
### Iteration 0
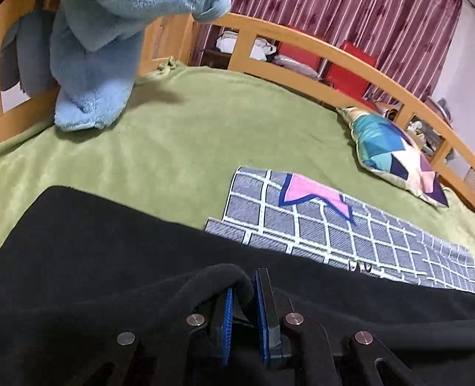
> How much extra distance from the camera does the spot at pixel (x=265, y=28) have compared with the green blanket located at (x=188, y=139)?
Around 26.4 cm
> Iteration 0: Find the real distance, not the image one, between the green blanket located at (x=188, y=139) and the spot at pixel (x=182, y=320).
Around 30.4 cm

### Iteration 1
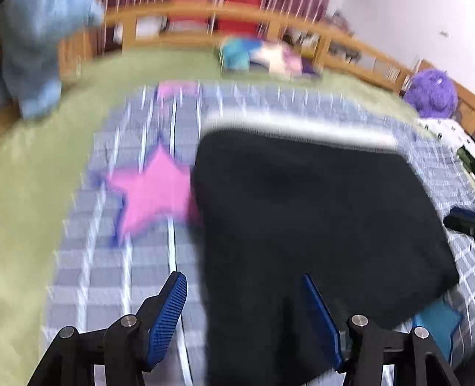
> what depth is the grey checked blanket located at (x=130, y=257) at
Around 18.5 cm
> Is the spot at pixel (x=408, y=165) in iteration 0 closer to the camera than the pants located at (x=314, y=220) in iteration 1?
No
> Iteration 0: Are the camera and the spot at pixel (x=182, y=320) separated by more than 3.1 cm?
Yes
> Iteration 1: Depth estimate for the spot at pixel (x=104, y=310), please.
Around 14.3 cm
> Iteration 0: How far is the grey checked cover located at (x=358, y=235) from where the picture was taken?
Around 26.9 cm
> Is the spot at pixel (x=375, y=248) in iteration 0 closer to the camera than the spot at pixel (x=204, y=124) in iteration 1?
Yes
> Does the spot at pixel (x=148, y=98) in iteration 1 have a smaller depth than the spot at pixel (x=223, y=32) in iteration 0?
Yes
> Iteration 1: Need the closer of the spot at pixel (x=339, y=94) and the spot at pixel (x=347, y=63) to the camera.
The spot at pixel (x=339, y=94)
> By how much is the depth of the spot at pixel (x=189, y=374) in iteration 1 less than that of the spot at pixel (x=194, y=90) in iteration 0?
41.8 cm
